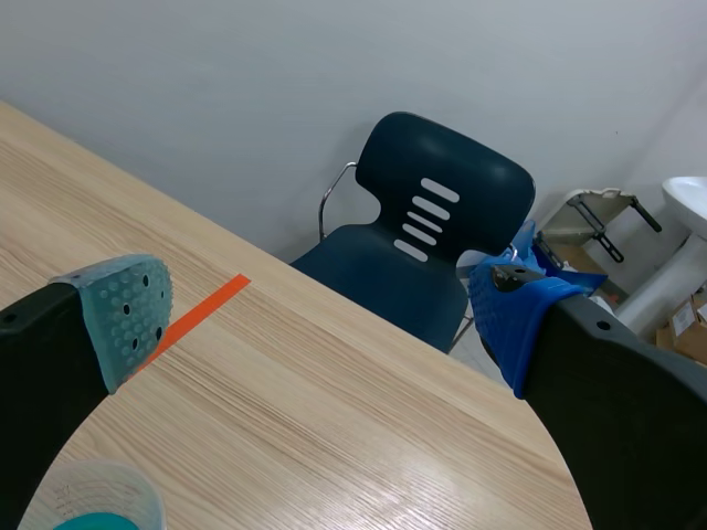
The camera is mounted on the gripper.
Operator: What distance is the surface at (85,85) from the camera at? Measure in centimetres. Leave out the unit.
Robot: 80
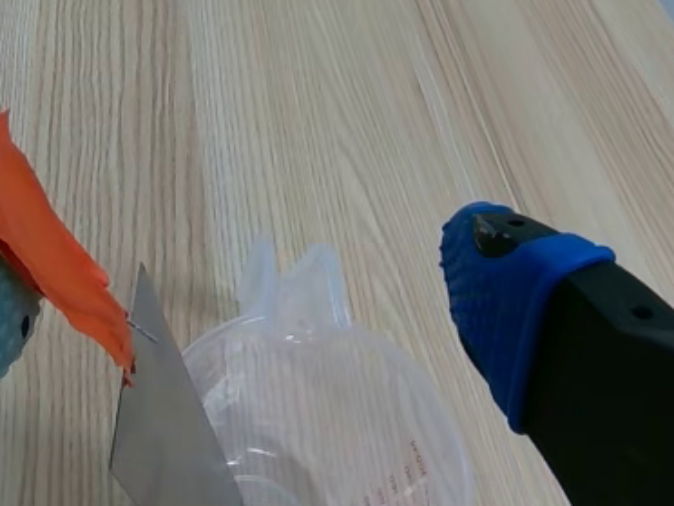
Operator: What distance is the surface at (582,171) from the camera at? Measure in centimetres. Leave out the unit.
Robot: 43
